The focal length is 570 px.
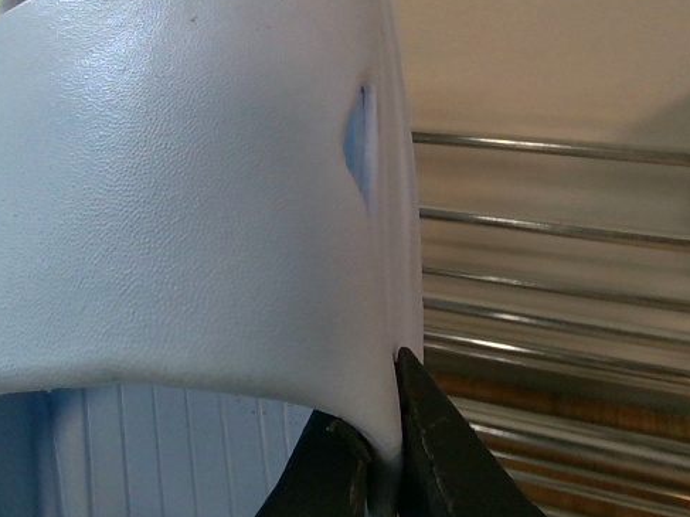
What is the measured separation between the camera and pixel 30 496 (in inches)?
4.67

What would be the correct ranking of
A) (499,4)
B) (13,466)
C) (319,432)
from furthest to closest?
(499,4) → (13,466) → (319,432)

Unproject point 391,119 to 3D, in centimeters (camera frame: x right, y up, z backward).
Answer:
(0.9, 2.6, -10.5)

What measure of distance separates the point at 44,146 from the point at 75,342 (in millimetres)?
31

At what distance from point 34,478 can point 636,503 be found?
72.8 cm

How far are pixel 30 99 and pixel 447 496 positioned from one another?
3.22 inches

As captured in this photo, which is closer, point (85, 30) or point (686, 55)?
point (85, 30)

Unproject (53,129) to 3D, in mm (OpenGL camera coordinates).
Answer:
(-43, 19, -81)

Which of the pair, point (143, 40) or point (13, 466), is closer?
point (143, 40)

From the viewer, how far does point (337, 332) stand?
75 mm

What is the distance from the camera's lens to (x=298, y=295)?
73 mm

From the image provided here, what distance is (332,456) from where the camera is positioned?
0.069 meters

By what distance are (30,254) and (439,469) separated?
0.059m

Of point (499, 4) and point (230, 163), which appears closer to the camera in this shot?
point (230, 163)

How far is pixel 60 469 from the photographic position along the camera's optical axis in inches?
4.91

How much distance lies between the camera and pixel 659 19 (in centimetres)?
29.0

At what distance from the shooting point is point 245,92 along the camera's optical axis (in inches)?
3.19

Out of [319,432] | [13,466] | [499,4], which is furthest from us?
[499,4]

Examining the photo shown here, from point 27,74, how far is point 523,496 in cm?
9.4

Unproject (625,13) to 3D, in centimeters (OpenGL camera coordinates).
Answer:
(14.7, 12.8, -29.2)

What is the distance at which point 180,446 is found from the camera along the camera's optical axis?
132 millimetres

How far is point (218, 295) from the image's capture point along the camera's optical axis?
0.069 metres

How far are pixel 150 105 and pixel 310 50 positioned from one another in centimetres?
2.7
